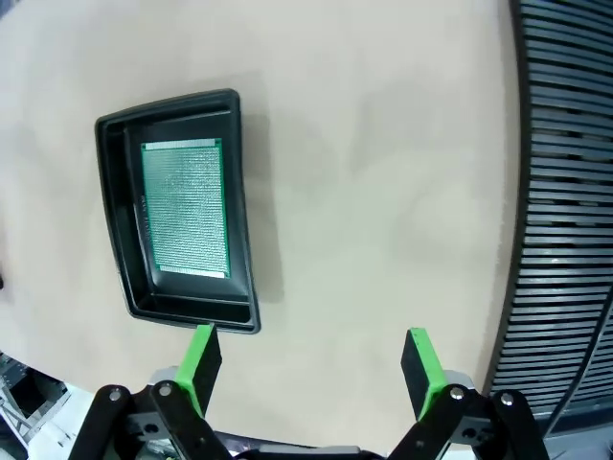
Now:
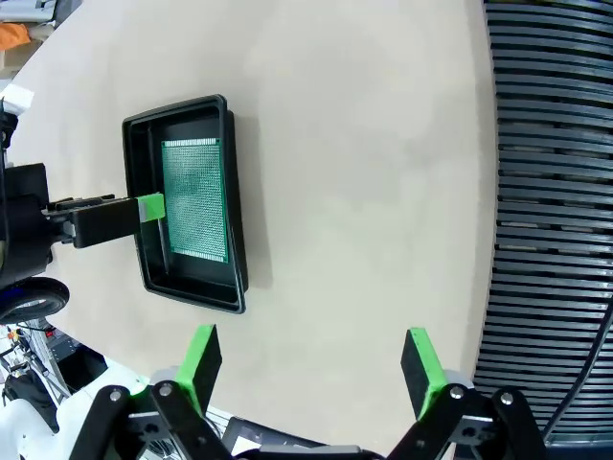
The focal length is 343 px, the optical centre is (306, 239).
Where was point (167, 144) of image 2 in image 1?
[149, 146]
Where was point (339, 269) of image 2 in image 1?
[362, 276]
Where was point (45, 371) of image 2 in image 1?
[0, 400]
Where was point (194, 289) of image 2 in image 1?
[193, 311]
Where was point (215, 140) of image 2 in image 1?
[214, 141]
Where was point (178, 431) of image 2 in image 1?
on the gripper
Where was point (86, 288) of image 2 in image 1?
[47, 315]
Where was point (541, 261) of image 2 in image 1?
[561, 254]
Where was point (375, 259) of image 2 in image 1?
[402, 262]
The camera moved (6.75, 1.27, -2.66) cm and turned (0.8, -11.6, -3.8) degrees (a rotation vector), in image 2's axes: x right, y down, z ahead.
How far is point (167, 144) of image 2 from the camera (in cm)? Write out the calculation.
Same point in image 1: (149, 146)
Lens distortion: too large to triangulate
Depth by eye ~ 32.0 cm
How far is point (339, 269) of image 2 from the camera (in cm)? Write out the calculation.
Same point in image 1: (362, 276)
Lens distortion: small
Without the rotation = (362, 276) rotated by (-0.8, 11.6, 3.8) degrees = (434, 289)
Shift in x = 434 - 339 = 95 px
Pixels from centre = 434 - 306 = 128 px
Depth = (focal length * move right - pixels from centre * move ahead) / shift = (343 * 6.75 - 128 * (-2.66)) / 95 = (2315.25 - (-340.48)) / 95 = 2655.73 / 95 = 28.0 cm
